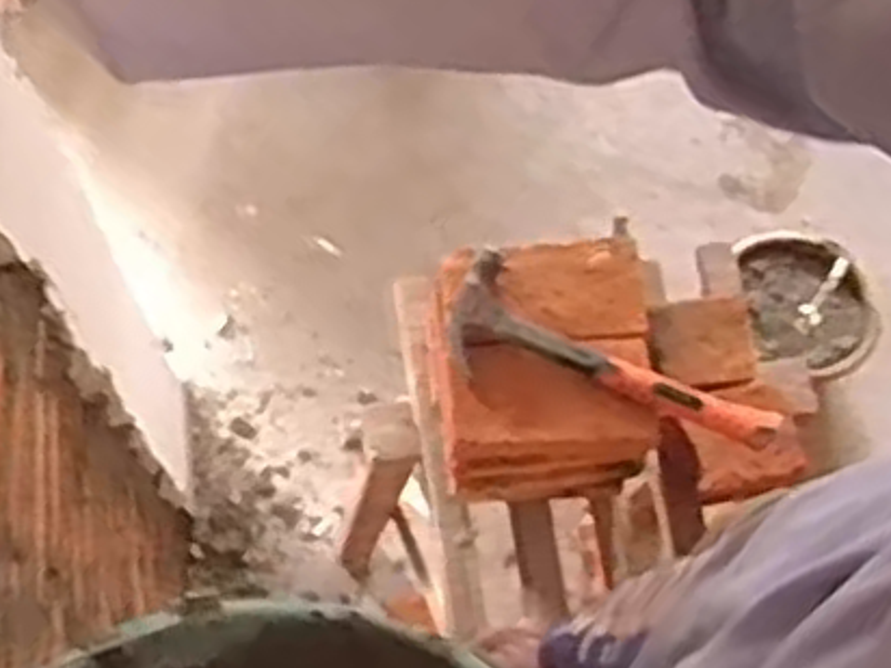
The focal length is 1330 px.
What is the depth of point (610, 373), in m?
1.200
